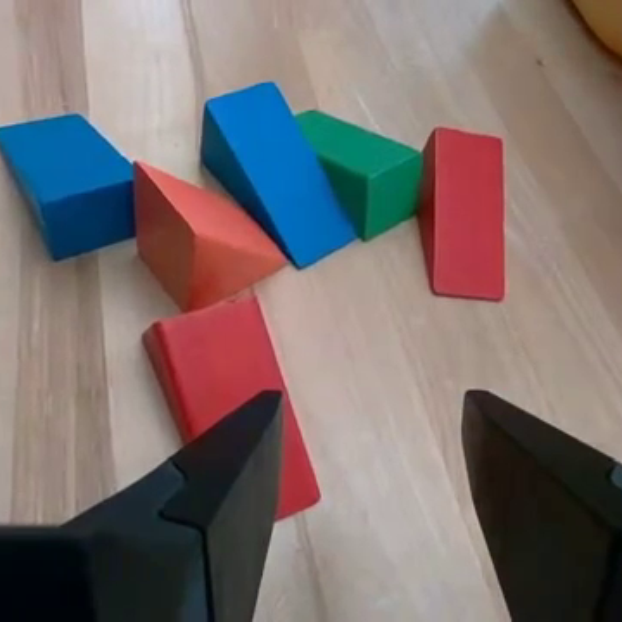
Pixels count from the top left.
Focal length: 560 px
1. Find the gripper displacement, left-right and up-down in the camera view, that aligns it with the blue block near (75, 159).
left by 3.4 in, up by 1.6 in
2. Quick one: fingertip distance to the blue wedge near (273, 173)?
4.3 in
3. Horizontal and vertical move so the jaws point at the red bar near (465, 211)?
right by 1.7 in, up by 0.7 in
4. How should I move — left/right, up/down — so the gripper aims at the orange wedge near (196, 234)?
left by 1.7 in, up by 1.0 in
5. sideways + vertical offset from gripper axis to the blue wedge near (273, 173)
left by 1.1 in, up by 1.3 in
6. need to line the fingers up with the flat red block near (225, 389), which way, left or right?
left
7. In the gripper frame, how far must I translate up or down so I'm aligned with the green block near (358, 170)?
up by 1.3 in
